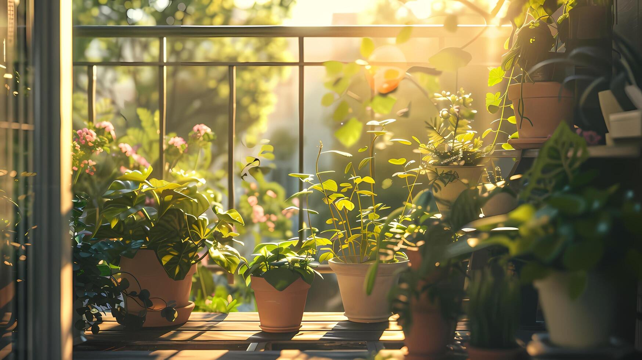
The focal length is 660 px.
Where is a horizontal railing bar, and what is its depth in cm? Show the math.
Location: (262, 30)
Opposite edges: (73, 33), (503, 27)
Size in pixels = √((503 - 73)² + (33 - 27)²) = 430 px
Actual size ≈ 140.2 cm
Depth = focal length × actual size / size in pixels = 660 × 140.2 / 430 = 215.2 cm
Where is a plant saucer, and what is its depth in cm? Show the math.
Location: (527, 142)
Opposite edges: (508, 144), (547, 139)
Size in pixels = √((547 - 508)² + (144 - 139)²) = 39 px
Actual size ≈ 9.8 cm
Depth = focal length × actual size / size in pixels = 660 × 9.8 / 39 = 165.8 cm
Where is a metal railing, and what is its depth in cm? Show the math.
Location: (231, 66)
Opposite edges: (90, 79), (507, 31)
Size in pixels = √((507 - 90)² + (79 - 31)²) = 420 px
Actual size ≈ 137.5 cm
Depth = focal length × actual size / size in pixels = 660 × 137.5 / 420 = 216.1 cm
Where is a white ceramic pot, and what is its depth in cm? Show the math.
Location: (578, 311)
Opposite edges: (533, 284), (613, 328)
Size in pixels = √((613 - 533)² + (328 - 284)²) = 91 px
Actual size ≈ 15.9 cm
Depth = focal length × actual size / size in pixels = 660 × 15.9 / 91 = 115.3 cm
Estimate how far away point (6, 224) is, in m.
1.484
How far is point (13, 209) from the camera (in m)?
1.489
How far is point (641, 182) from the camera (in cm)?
144.2
